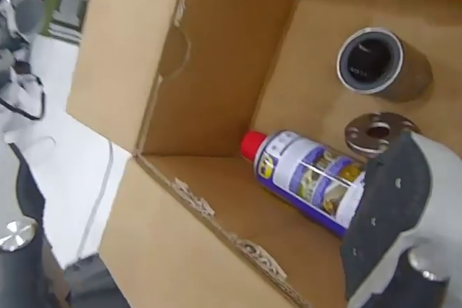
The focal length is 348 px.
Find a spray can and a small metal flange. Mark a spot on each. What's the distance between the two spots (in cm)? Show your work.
Spray can: pixel (309, 179), depth ≈ 30.5 cm
Small metal flange: pixel (378, 132), depth ≈ 30.6 cm
Gap across the image ≈ 7.6 cm
Depth gap = 30.6 - 30.5 = 0.1 cm
Straight-line distance = √(gap across the image² + depth gap²) = √(7.6² + 0.1²) = 7.6 cm
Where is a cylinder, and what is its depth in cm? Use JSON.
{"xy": [381, 63], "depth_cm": 27.9}
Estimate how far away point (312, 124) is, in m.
0.376
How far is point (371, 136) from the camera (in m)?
0.304
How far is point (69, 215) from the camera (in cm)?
214.9
